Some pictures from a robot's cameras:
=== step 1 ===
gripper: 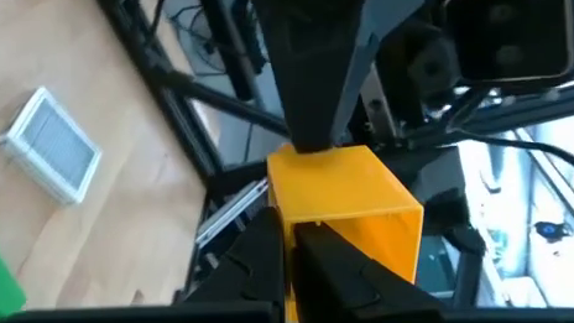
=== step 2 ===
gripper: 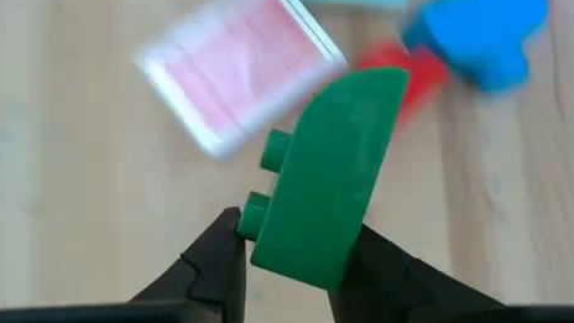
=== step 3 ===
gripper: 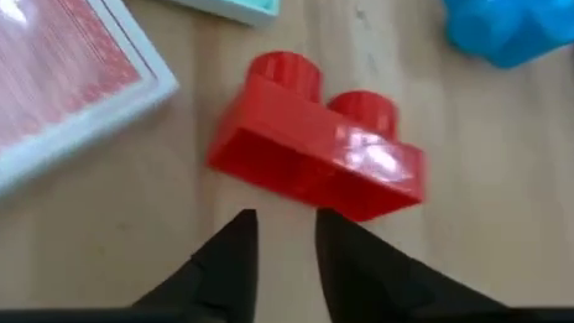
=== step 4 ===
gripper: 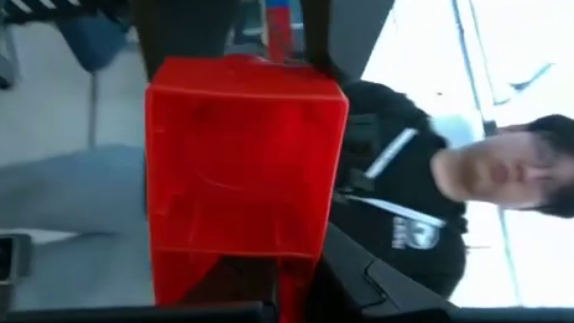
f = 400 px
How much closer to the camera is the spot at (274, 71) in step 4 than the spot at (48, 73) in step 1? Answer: 29.1 cm.
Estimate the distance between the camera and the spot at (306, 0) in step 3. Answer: About 16.6 cm.
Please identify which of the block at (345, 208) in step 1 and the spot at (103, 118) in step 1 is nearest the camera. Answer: The block at (345, 208) in step 1.
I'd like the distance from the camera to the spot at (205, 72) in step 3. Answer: About 13.8 cm.
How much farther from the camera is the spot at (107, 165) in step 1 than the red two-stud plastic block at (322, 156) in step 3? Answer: 31.2 cm.
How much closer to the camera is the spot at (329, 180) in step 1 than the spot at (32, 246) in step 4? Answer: 25.5 cm.
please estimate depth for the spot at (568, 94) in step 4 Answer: About 276.9 cm.
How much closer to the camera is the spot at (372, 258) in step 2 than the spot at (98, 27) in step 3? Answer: 3.0 cm.
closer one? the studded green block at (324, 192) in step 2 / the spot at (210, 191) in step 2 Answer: The studded green block at (324, 192) in step 2.
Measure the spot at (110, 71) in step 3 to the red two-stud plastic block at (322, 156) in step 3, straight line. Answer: About 6.3 cm.
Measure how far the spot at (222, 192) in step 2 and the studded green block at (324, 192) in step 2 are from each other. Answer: About 14.8 cm.
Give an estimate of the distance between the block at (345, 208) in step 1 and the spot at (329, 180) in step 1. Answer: About 1.4 cm.
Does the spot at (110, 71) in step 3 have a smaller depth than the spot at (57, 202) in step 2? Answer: Yes.
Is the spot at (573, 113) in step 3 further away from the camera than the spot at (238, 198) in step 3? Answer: Yes.
